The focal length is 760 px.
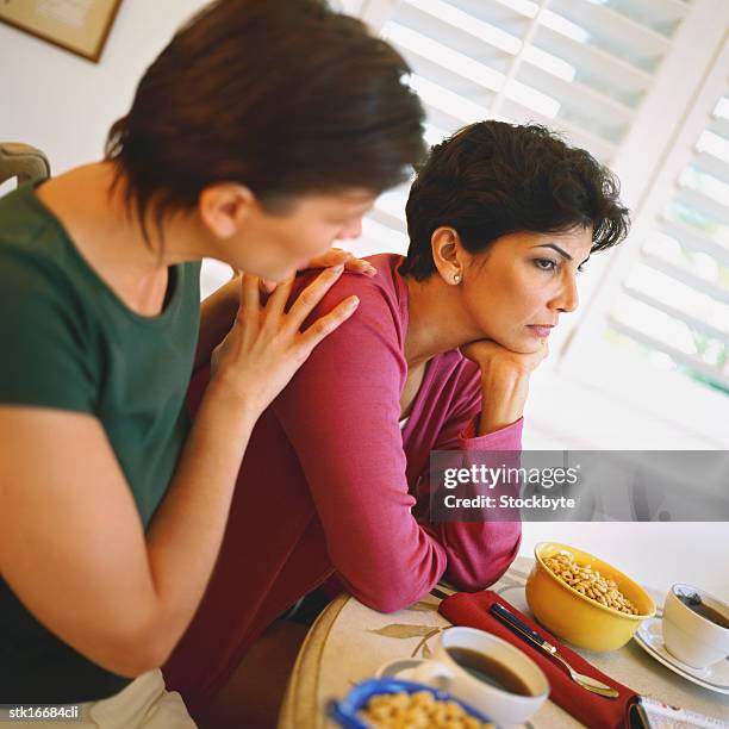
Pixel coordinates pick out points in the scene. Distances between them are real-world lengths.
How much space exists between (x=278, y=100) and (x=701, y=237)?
1.78m

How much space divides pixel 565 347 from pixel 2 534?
180cm

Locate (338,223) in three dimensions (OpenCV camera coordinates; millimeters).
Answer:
(-24, -130, 704)

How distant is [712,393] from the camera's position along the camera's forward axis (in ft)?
7.10

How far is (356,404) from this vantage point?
1.01 m

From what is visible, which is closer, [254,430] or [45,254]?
[45,254]

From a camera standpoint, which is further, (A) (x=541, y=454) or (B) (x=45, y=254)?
(A) (x=541, y=454)

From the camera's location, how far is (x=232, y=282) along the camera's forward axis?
1161 millimetres

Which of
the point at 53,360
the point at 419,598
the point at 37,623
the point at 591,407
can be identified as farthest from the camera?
the point at 591,407

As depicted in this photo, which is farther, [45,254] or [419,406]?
[419,406]

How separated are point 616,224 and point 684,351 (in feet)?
3.31

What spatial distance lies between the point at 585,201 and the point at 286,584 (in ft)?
2.44

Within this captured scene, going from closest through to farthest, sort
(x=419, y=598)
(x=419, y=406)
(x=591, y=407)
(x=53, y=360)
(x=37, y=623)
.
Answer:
(x=53, y=360) < (x=37, y=623) < (x=419, y=598) < (x=419, y=406) < (x=591, y=407)

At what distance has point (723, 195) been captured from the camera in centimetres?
207

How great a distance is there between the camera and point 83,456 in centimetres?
60

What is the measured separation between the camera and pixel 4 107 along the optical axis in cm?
201

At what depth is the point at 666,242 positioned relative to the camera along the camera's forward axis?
6.93 feet

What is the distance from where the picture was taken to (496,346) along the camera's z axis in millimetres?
1299

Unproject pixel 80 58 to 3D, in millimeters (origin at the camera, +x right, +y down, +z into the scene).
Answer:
(-740, -796, 1986)

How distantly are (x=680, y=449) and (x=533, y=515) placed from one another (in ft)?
1.50

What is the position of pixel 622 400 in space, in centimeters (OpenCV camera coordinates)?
(74, 10, 218)

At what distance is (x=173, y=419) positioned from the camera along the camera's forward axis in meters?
0.78

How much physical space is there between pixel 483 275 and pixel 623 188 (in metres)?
1.04
